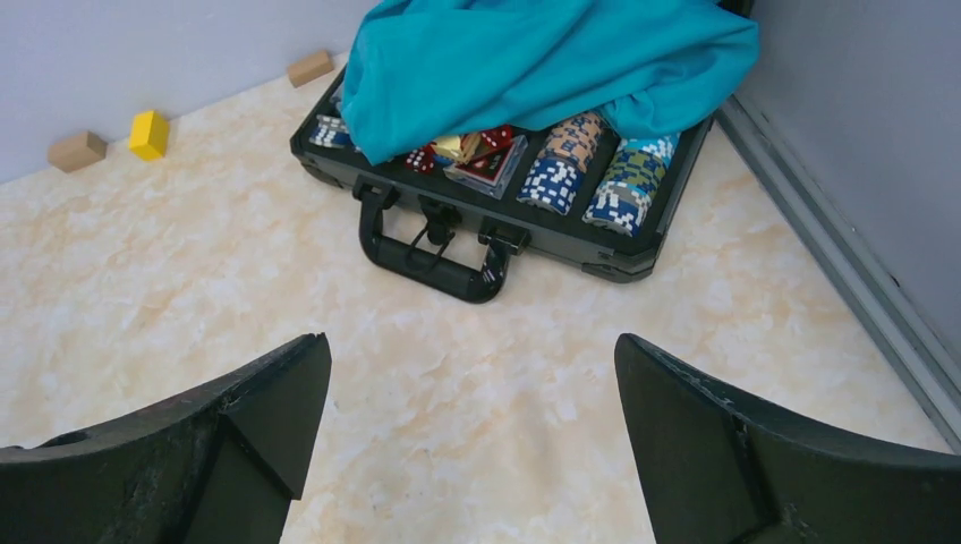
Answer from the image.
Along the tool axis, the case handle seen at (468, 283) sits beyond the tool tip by 0.161 meters.
